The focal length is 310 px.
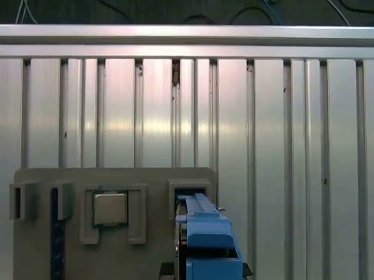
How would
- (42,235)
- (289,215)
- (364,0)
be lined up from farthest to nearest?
(364,0)
(289,215)
(42,235)

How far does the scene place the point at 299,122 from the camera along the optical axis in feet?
1.100

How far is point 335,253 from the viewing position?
32.3 centimetres

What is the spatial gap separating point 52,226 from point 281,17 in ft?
3.918

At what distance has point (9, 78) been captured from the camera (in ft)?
1.082

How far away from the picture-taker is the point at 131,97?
0.332 meters

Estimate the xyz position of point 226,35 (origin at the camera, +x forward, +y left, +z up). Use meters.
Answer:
(0.339, -0.042, 0.112)

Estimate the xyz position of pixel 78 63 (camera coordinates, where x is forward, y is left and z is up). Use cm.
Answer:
(33.3, 11.7, 8.2)

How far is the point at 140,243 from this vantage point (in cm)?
30.0

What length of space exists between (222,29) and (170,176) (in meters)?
0.168

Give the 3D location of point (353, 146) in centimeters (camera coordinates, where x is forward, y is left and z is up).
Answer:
(33.5, -18.0, -0.6)

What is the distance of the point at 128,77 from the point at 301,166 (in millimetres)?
209

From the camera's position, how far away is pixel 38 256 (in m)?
0.303

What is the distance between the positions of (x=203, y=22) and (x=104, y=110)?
3.225ft

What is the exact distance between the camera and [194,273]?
111mm

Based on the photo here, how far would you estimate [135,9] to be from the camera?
3.956 ft

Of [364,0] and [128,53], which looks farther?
[364,0]

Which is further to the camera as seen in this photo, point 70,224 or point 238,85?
point 238,85

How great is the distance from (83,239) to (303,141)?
250mm

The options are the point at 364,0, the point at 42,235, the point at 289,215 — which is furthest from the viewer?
the point at 364,0

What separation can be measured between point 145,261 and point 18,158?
0.172 meters

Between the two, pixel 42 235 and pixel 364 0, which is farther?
pixel 364 0

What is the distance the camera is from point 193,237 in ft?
0.380
